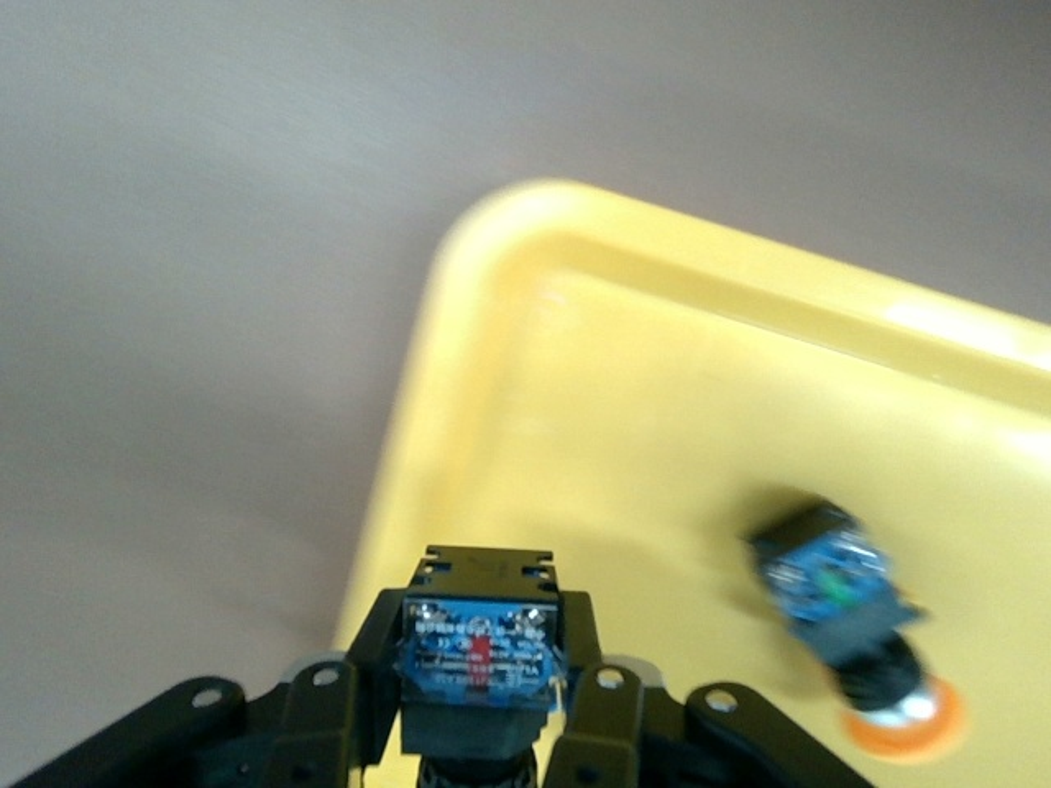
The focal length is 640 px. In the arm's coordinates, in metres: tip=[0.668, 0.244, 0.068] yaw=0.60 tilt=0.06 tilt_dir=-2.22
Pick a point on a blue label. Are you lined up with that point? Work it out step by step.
Blue label: at (477, 632)
Going straight down, the gripper lands at: (487, 627)
Error right in the image: about 0.003 m
Error up in the image: about 0.016 m
Image right, in the arm's axes = (cos(yaw), sin(yaw)) = (cos(0.60), sin(0.60)) = (0.825, 0.565)
Image up, in the arm's axes = (-sin(yaw), cos(yaw)) = (-0.565, 0.825)
Move = error right * image right + error up * image up = 0.003 * (0.825, 0.565) + 0.016 * (-0.565, 0.825) = (-0.007, 0.015) m
Target = tip + move = (0.668, 0.244) + (-0.007, 0.015) = (0.661, 0.259) m
Distance to move = sqrt((-0.007)^2 + 0.015^2) = 0.017 m
Lined up (within 0.02 m)? 0.017 < 0.02, so yes
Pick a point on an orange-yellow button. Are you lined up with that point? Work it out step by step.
Orange-yellow button: at (923, 734)
Going straight down, the gripper lands at: (487, 627)
Error right in the image: about 0.141 m
Error up in the image: about -0.061 m
Image right, in the arm's axes = (cos(yaw), sin(yaw)) = (cos(0.60), sin(0.60)) = (0.825, 0.565)
Image up, in the arm's axes = (-sin(yaw), cos(yaw)) = (-0.565, 0.825)
Move = error right * image right + error up * image up = 0.141 * (0.825, 0.565) + (-0.061) * (-0.565, 0.825) = (0.151, 0.029) m
Target = tip + move = (0.668, 0.244) + (0.151, 0.029) = (0.819, 0.273) m
Distance to move = sqrt(0.151^2 + 0.029^2) = 0.154 m
Lined up (within 0.02 m)? 0.154 >= 0.02, so no
